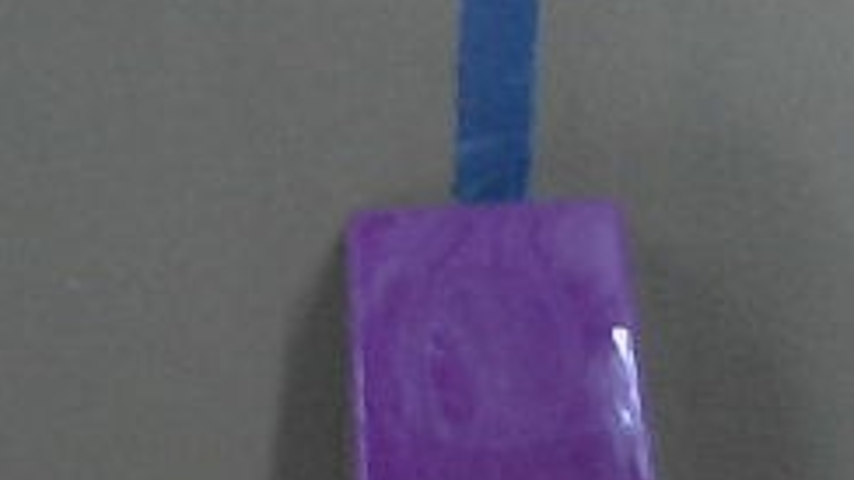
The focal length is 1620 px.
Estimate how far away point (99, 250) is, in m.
0.20
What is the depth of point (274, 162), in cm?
20.1
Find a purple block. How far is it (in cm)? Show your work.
Pixel: (495, 313)
Opposite edges: (356, 373), (636, 357)
Apparent span = sqrt((636 - 356)**2 + (373 - 357)**2) = 280 px
Physical span ~ 3.0 cm
Depth = focal length * physical span / apparent span = 1620 * 3.0 / 280 = 17.4 cm
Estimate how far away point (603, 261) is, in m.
0.18
